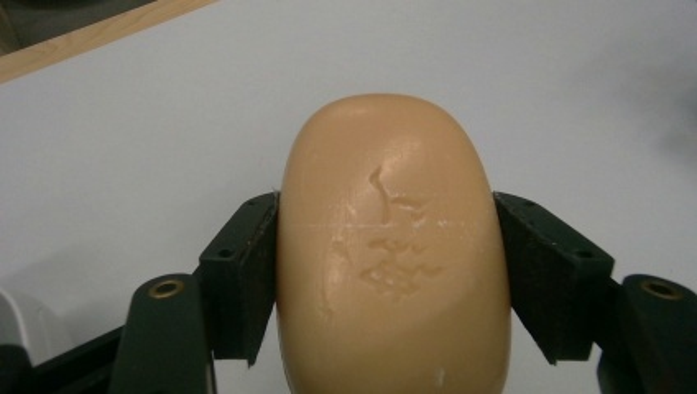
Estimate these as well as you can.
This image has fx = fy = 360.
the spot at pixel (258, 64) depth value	11.5 in.
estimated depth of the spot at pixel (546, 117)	10.1 in.
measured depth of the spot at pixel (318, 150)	3.5 in.
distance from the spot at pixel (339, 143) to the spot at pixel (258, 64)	9.3 in.
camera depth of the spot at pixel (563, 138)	9.7 in.
